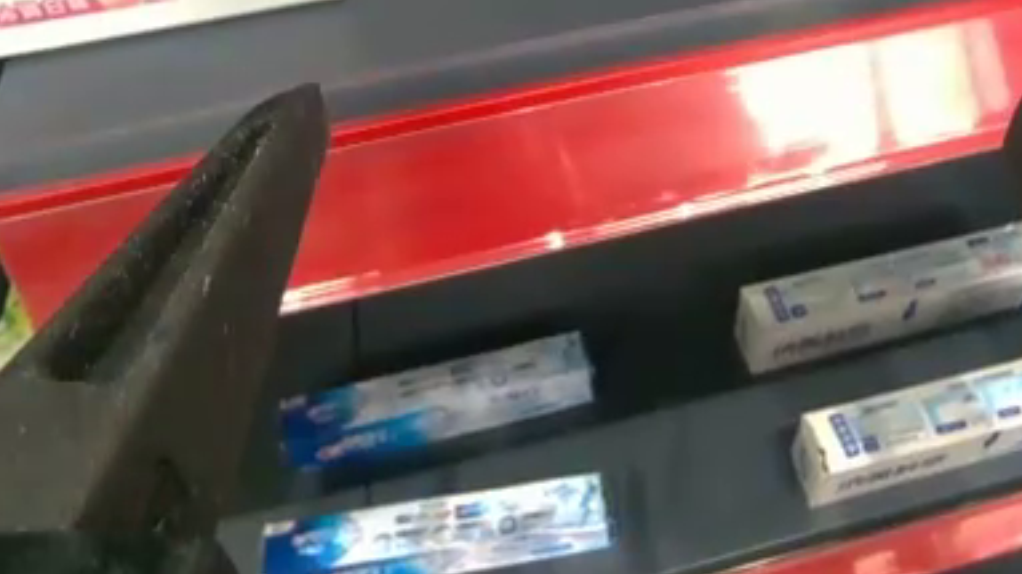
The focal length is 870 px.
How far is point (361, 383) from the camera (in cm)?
59.4
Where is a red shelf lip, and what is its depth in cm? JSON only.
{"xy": [494, 180], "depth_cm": 20.4}
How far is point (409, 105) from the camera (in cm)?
20.1
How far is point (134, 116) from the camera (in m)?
0.19
